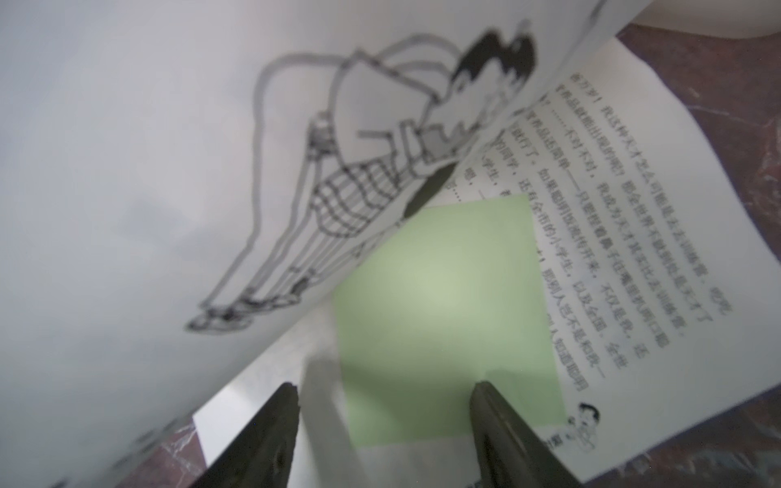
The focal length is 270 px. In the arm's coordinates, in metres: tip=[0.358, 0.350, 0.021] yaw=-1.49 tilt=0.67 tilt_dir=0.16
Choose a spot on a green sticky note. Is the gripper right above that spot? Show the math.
Green sticky note: at (440, 306)
Spot straight below the gripper: (386, 392)
Error right in the picture ≈ 0.020 m
Error up in the picture ≈ 0.028 m
Picture right, in the arm's axes = (cos(yaw), sin(yaw)) = (cos(-1.49), sin(-1.49)) = (0.081, -0.997)
Picture up, in the arm's axes = (-sin(yaw), cos(yaw)) = (0.997, 0.081)
Move = error right × picture right + error up × picture up = 0.020 × (0.081, -0.997) + 0.028 × (0.997, 0.081) = (0.030, -0.018) m
Goal = tip + move = (0.358, 0.350) + (0.030, -0.018) = (0.388, 0.332) m
Length of the move = √(0.030² + (-0.018)²) = 0.035 m
Lined up (within 0.02 m)? 0.035 ≥ 0.02, so no
